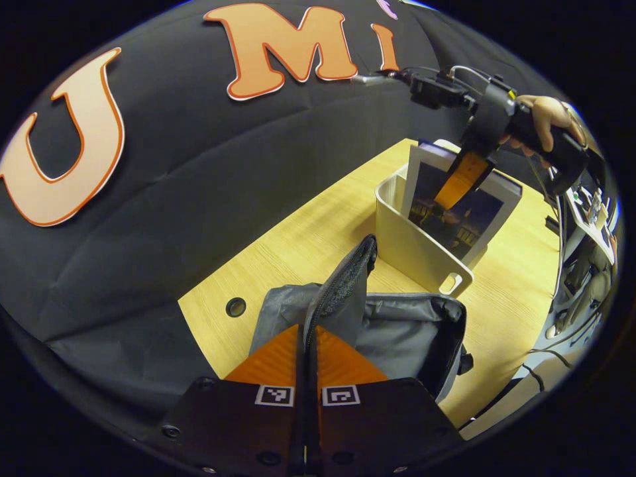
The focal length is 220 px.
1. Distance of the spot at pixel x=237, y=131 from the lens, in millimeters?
338
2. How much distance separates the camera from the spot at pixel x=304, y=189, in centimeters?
60.7
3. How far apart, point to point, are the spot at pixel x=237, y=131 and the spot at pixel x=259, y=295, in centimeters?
41.6
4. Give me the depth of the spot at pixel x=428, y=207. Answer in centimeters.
32.1
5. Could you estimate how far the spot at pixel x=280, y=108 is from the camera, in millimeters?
364
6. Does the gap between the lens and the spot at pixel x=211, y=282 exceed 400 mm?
yes
